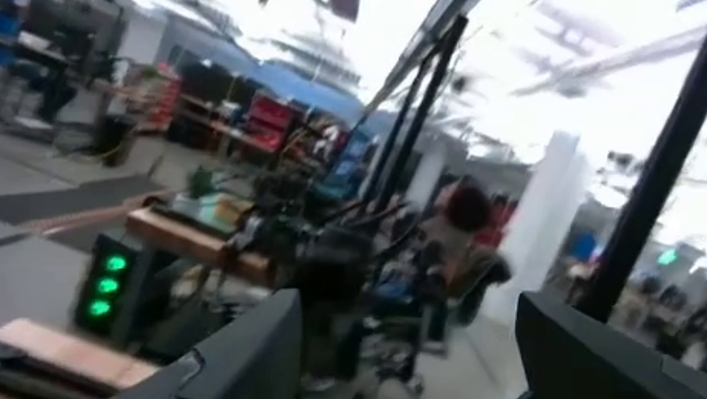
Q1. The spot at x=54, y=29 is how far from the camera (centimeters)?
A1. 532.5 cm

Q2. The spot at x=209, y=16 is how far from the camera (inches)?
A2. 218.6 in

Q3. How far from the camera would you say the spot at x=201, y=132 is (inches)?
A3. 224.0 in

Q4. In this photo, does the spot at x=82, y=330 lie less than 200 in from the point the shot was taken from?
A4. yes

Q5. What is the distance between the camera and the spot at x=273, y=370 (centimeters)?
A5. 8.2 cm

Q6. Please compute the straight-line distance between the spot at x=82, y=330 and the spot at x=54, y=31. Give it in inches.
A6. 164.5 in

